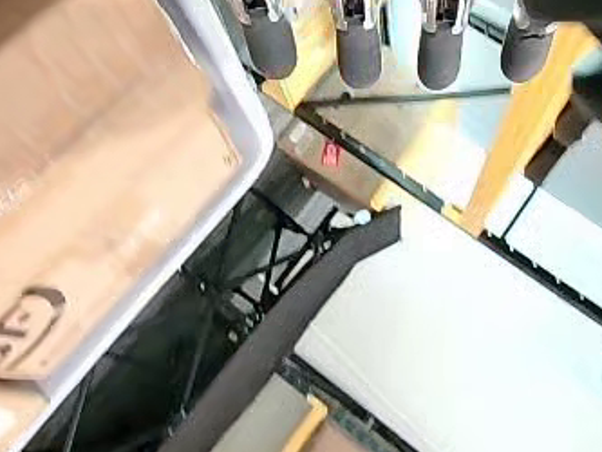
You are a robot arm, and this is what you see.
Who's closer to the camera, the spot at pixel (353,9) or the spot at pixel (46,360)?
the spot at pixel (353,9)
What distance is there between the spot at pixel (18,389) and the spot at pixel (422,188)? Roughly is fine.
around 73 cm
depth from camera for the spot at pixel (150,246)
Roughly is fine.
around 50 cm
The spot at pixel (18,389) is how far from the camera? Roughly is fine.
around 49 cm
Give me the depth of the spot at pixel (4,118). Roughly is fine.
around 29 cm
how far the spot at pixel (150,246) from the spot at pixel (353,9)
Roughly is fine.
around 40 cm
